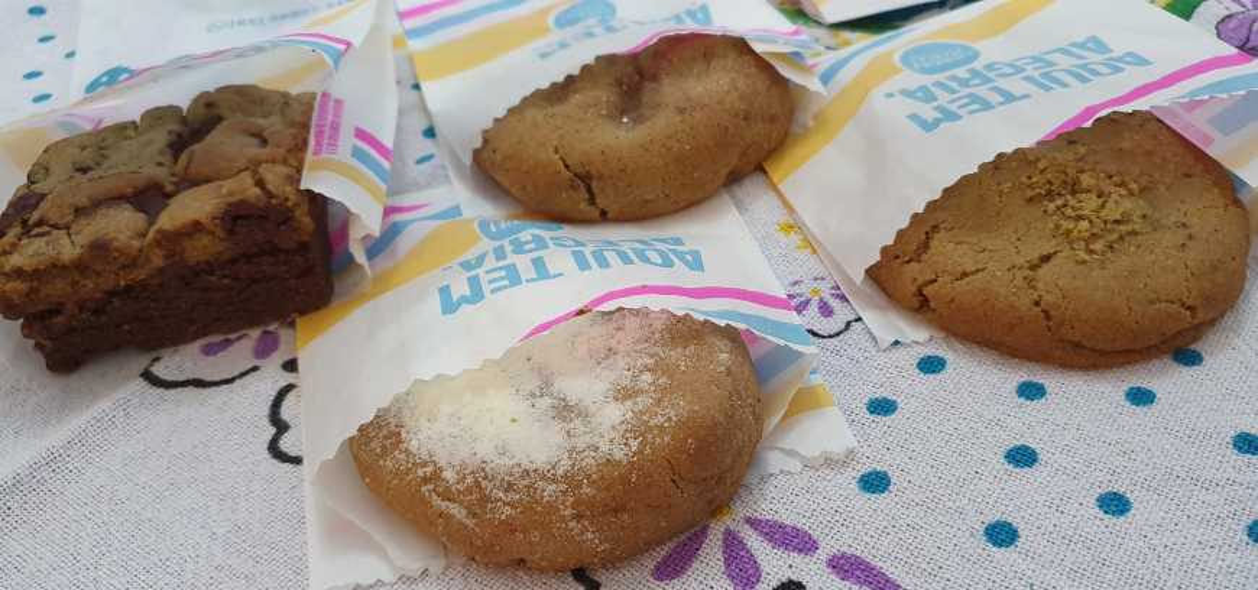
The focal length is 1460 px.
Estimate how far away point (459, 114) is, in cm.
39.2
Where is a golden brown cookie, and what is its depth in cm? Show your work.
Position in the image: (573, 443)
Edge pixels: (368, 486), (758, 399)
Apparent size = √((758 - 368)² + (486 - 399)²) = 400 px
True size ≈ 8.0 cm
Depth = focal length × true size / apparent size = 1460 × 8.0 / 400 = 29.2 cm
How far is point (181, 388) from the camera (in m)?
0.337
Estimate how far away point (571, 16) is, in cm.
41.8
